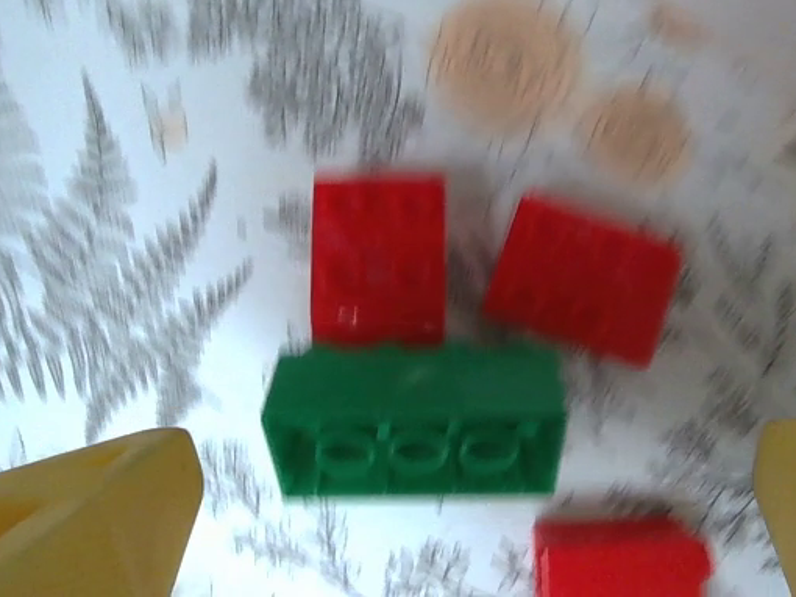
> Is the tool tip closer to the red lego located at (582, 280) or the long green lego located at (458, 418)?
the long green lego
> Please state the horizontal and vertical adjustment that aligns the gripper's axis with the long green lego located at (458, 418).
0.4 cm to the left / 2.1 cm down
